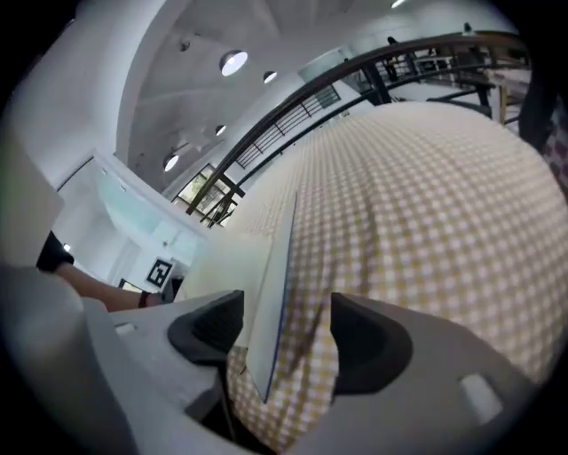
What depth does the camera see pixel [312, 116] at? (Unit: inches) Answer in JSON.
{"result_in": 233}
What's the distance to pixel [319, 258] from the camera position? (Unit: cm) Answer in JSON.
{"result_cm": 20}
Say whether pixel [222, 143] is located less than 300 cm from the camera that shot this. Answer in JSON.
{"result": false}
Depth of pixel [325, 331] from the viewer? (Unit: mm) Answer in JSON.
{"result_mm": 134}
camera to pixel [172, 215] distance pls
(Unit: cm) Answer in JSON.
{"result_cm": 141}
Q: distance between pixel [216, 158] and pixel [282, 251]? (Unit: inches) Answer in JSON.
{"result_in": 328}
